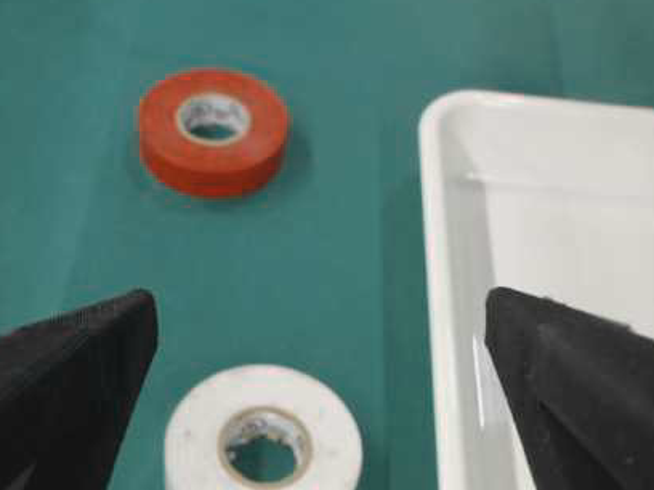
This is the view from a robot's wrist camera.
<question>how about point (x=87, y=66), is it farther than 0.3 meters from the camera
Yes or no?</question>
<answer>yes</answer>
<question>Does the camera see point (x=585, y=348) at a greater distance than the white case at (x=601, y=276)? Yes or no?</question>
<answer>no</answer>
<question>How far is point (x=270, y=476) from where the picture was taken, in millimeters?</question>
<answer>410</answer>
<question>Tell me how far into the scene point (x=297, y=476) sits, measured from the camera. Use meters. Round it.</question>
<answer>0.40</answer>
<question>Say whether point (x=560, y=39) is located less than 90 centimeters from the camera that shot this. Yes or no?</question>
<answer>yes</answer>
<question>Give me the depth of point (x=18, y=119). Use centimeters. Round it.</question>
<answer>52</answer>
